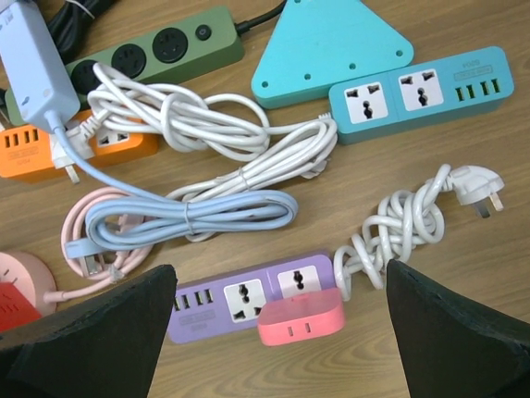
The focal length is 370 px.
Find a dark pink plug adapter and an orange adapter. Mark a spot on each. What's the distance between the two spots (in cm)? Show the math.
Dark pink plug adapter: pixel (310, 315), depth ~ 25.6 cm
Orange adapter: pixel (22, 147), depth ~ 36.2 cm
Gap across the image ~ 31.6 cm
Depth gap = 36.2 - 25.6 = 10.6 cm
Total distance = sqrt(gap across the image**2 + depth gap**2) = sqrt(31.6**2 + 10.6**2) = 33.3 cm
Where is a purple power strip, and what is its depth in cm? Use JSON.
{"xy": [215, 305], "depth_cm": 32.4}
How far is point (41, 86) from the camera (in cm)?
31.9
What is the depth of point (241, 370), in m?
0.348
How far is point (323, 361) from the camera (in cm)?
34.1
